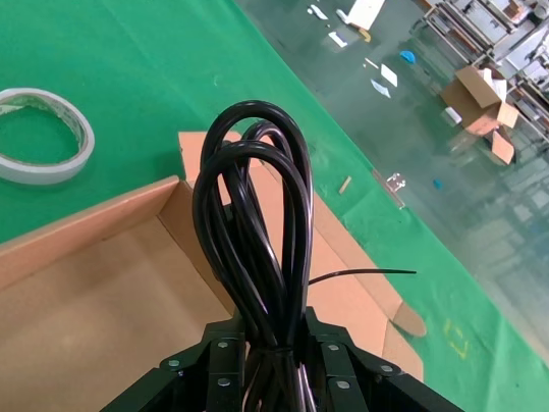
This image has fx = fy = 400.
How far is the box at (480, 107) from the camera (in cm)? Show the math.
Physical size ≈ 60.3 cm
Opposite edges: (455, 78), (497, 127)
Size in pixels = √((497 − 455)² + (127 − 78)²) = 65 px
Depth = focal length × physical size ÷ size in pixels = 400 × 60.3 ÷ 65 = 371.1 cm
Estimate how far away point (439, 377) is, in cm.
43.6
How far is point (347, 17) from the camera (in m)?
3.689
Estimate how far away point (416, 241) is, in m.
0.589
